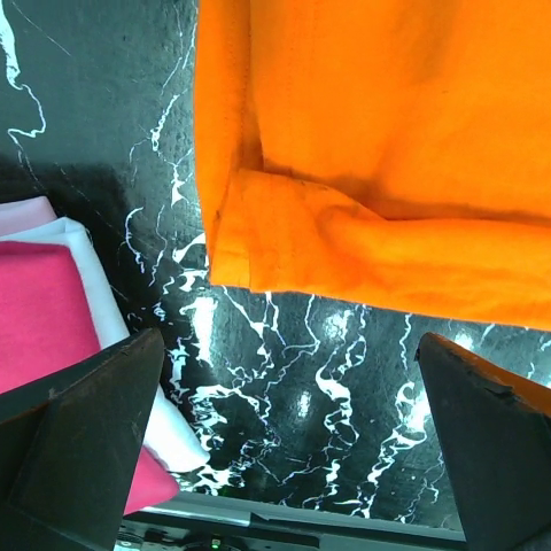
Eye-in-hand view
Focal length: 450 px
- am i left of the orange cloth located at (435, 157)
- Yes.
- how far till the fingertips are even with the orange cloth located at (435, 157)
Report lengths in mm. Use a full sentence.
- Looking down the gripper's axis, the fingertips are behind the orange cloth located at (435, 157) by 73 millimetres.
